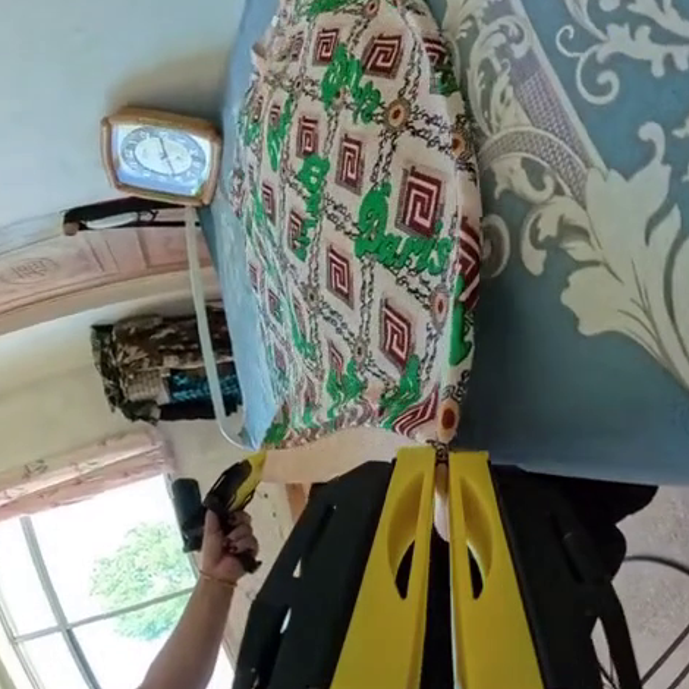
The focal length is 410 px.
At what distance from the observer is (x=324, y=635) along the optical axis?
0.059m

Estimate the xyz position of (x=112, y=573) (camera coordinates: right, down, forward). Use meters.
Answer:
(-1.953, 1.631, 2.699)

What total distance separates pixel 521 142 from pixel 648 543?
0.739 m

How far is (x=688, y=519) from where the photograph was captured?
1.538 feet

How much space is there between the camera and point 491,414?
0.190m

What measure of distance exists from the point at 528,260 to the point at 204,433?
10.062 ft

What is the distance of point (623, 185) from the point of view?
0.115 meters

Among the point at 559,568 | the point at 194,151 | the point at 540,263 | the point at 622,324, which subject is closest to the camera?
the point at 559,568

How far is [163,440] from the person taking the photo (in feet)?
9.284

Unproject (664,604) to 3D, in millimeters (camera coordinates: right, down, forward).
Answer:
(572, 440, 476)

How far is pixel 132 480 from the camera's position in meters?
2.672

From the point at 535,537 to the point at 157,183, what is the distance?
137.0 cm

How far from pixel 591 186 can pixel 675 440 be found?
0.094 m

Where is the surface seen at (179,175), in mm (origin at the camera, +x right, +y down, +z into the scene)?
(-485, -506, 1157)

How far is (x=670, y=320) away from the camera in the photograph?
0.102 metres

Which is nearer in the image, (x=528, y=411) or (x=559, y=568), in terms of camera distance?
(x=559, y=568)

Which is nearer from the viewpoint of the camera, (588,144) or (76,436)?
(588,144)

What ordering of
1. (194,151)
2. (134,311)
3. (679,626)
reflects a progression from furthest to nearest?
(134,311), (194,151), (679,626)

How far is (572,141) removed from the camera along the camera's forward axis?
134mm

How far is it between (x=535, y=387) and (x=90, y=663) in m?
4.089

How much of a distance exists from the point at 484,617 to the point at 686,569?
0.741 metres

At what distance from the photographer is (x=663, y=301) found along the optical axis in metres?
0.104

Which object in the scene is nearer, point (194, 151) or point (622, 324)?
point (622, 324)
